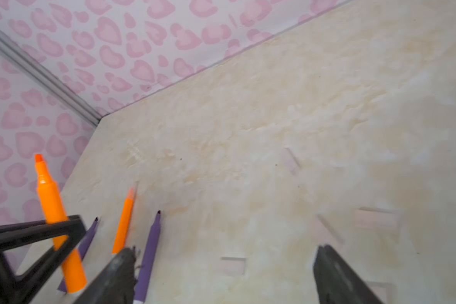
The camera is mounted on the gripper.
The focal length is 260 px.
Input: Which way, left or right, would I slide the gripper in a photo edit to move it toward the orange pen at pixel (x=49, y=193)?
Output: Left
Input: Suppose a leash fixed at the camera lets a toy go as far as the orange pen at pixel (x=49, y=193) at most. Could the toy get to the purple pen at pixel (x=146, y=266)?
Output: No
Input: Scanning upward from the bottom edge of the image, which of the orange pen at pixel (x=49, y=193) or the purple pen at pixel (x=146, y=266) do you hit last?
Output: The orange pen
Input: If a robot wrongly reported which side of the orange pen at pixel (x=49, y=193) the purple pen at pixel (x=146, y=266) is on, what did it report, right or left?
Output: Left
